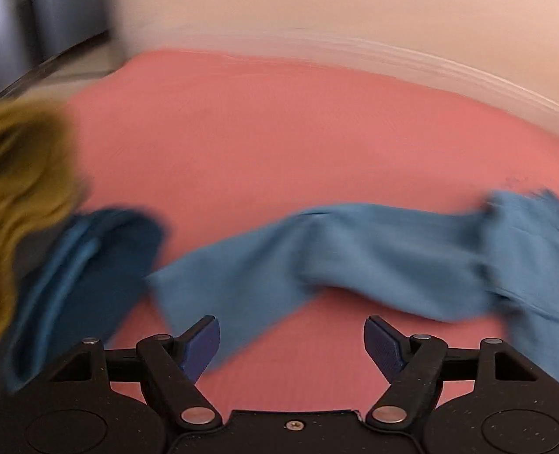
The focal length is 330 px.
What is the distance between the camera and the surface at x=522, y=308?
7.9 inches.
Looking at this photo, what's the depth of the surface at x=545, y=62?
15.8 inches.
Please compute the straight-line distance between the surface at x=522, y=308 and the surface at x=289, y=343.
7.4 inches.
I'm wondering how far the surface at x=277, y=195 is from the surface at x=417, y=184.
5.5 inches.
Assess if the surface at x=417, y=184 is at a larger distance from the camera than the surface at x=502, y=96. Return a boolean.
False
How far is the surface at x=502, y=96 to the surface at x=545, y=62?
5.9 inches.
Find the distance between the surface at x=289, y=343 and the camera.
7.5 inches.
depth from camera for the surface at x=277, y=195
11.1 inches.
